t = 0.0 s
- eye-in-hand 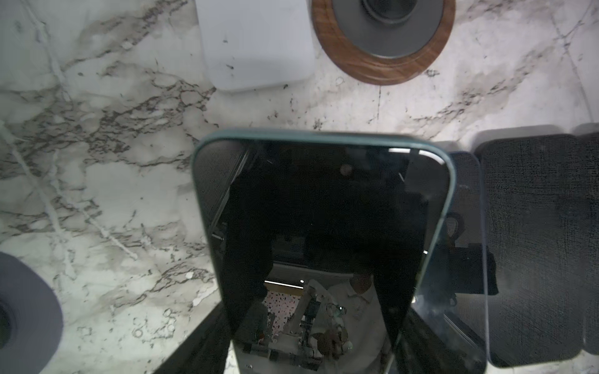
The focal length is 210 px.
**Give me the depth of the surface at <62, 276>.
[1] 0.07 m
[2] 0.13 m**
[2] 0.13 m

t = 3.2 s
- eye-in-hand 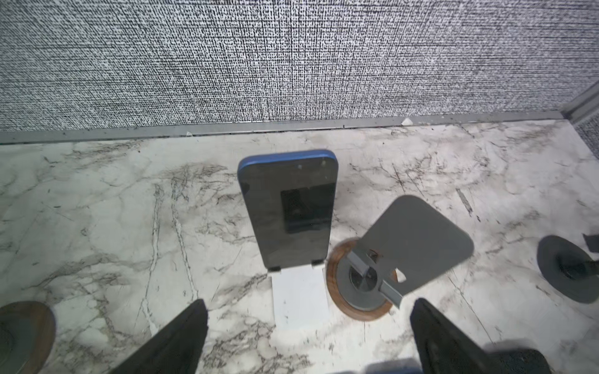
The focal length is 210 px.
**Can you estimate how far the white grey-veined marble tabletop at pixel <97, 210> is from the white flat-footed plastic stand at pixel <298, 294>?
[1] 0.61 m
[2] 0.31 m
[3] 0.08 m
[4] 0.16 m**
[2] 0.31 m

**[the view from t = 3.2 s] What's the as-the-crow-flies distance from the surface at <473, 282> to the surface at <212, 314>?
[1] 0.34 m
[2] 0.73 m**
[1] 0.34 m

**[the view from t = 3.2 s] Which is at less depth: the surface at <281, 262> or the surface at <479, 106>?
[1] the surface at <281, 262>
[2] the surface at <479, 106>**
[1] the surface at <281, 262>

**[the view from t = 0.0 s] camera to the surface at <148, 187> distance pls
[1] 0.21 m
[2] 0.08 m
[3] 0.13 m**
[3] 0.13 m

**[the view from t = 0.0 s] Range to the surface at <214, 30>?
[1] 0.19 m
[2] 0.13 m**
[2] 0.13 m

